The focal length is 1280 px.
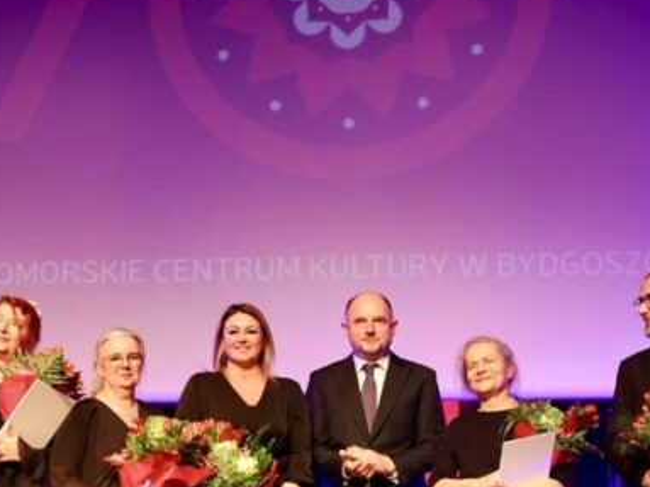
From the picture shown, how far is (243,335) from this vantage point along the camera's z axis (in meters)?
4.53

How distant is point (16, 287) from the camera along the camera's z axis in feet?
19.9

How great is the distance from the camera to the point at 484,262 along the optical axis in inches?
230

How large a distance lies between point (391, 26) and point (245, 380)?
2.29m

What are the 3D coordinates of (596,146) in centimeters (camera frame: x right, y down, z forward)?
(124, -44, 590)

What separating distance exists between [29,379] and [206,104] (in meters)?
2.30

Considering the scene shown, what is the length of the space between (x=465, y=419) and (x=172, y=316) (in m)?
1.87

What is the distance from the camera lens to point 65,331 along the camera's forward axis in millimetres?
5975

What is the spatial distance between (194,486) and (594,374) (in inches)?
86.8

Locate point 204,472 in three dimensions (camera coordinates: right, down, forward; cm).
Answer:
(-40, 76, 418)

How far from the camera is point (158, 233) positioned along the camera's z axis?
6.06 metres

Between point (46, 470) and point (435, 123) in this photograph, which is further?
point (435, 123)

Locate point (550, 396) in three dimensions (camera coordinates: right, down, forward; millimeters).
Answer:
(1014, 688, 5732)

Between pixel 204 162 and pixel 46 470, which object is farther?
pixel 204 162

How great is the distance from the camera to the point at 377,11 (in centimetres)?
618

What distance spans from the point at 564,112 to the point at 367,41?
99cm

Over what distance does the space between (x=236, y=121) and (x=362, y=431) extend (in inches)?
81.5

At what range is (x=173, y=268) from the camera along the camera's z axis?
6.00 metres

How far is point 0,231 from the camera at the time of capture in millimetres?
6148

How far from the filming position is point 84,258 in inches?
238

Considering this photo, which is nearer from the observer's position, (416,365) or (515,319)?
(416,365)
